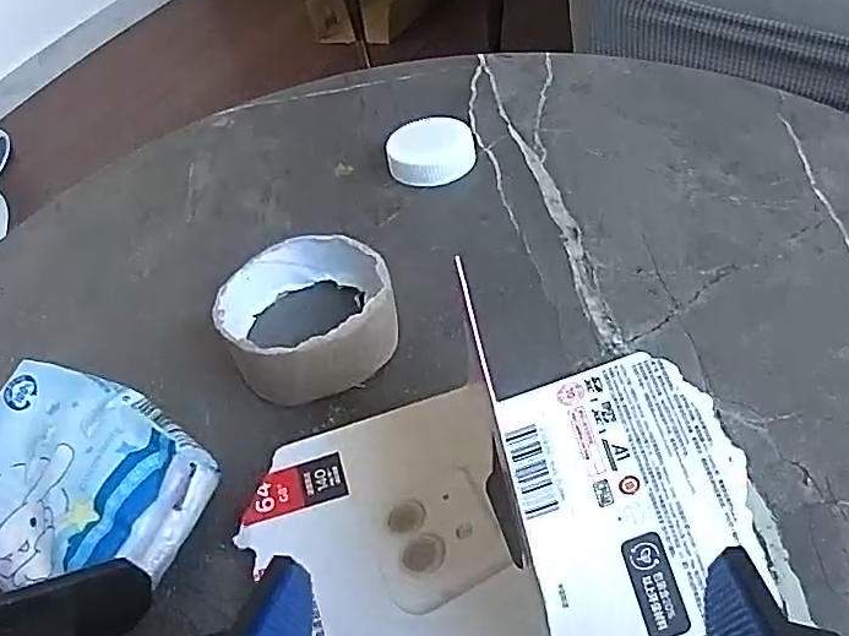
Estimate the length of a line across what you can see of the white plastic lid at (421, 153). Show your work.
Actual span ≈ 3.0 cm
Edges: (389, 160), (474, 143)
Span in pixels = √((474 − 389)² + (160 − 143)²) = 87 px
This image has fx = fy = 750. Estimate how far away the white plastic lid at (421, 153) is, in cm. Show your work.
Depth = focal length × actual span / span in pixels = 750 × 3.0 / 87 = 25.9 cm
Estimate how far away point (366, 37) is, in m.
1.374
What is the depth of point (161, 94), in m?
1.498
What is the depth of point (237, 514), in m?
0.174
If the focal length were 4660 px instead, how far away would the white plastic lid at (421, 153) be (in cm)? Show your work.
Depth = focal length × actual span / span in pixels = 4660 × 3.0 / 87 = 160.7 cm
